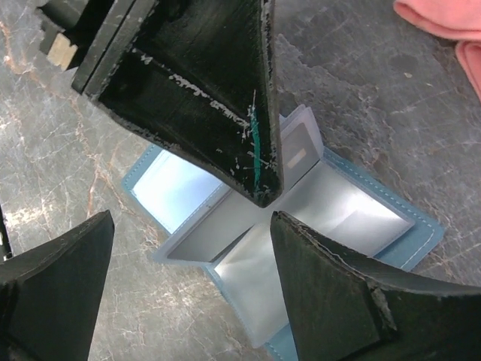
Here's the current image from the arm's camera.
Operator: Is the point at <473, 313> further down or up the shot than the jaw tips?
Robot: down
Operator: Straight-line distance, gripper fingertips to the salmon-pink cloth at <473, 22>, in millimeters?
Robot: 170 mm
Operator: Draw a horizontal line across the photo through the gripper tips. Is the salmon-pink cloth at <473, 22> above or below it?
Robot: above
